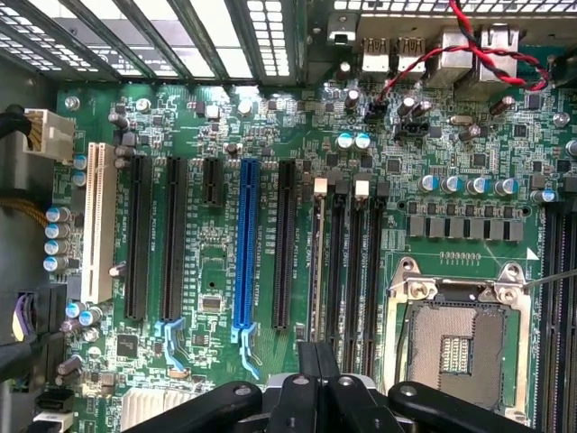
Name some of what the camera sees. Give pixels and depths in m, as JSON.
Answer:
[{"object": "square metal processor socket", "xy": [459, 347], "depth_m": 0.191}]

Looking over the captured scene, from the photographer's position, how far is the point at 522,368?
7.46 inches

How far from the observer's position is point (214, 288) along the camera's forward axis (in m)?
0.199

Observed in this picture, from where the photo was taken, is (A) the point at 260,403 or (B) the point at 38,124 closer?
(A) the point at 260,403

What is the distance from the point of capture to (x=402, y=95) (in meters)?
0.194

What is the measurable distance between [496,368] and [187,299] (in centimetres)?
17.3

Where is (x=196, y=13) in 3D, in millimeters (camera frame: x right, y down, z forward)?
(-35, -79, 134)

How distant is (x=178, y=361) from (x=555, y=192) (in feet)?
0.728

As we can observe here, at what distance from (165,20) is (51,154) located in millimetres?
100

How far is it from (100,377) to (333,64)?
221mm

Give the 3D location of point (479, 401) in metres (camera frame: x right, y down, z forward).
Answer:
(0.103, 0.098, 0.190)

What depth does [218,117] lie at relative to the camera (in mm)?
199

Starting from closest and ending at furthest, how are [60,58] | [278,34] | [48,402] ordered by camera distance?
[278,34], [60,58], [48,402]

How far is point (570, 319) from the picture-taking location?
184mm

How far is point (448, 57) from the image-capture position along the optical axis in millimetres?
165

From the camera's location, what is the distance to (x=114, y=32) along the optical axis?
0.494 ft

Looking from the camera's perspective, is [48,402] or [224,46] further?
[48,402]

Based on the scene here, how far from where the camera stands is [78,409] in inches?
7.98
